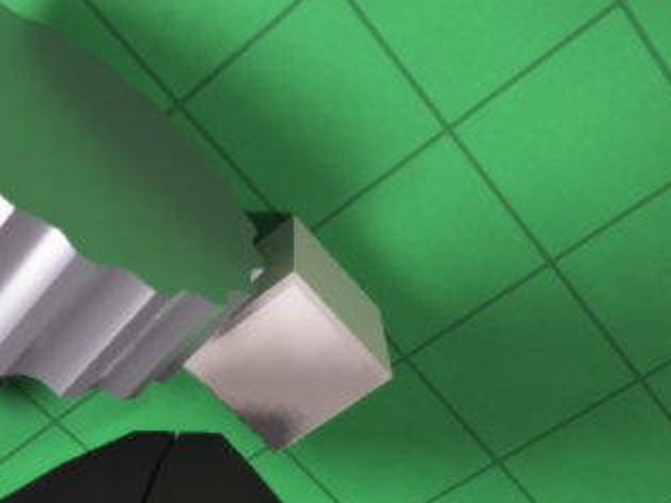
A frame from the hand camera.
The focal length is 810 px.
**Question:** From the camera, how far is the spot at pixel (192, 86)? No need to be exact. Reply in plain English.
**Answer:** From where the picture was taken, the spot at pixel (192, 86) is about 0.11 m away.

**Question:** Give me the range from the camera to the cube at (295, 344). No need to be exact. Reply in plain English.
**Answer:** From the viewpoint of this photo, the cube at (295, 344) is 0.10 m away.

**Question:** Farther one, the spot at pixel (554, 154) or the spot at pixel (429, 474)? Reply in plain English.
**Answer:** Between the spot at pixel (554, 154) and the spot at pixel (429, 474), the object deeper in the scene is the spot at pixel (429, 474).

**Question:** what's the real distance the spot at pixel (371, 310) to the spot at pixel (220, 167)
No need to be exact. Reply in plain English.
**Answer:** Between the spot at pixel (371, 310) and the spot at pixel (220, 167), the distance is 0.03 m.

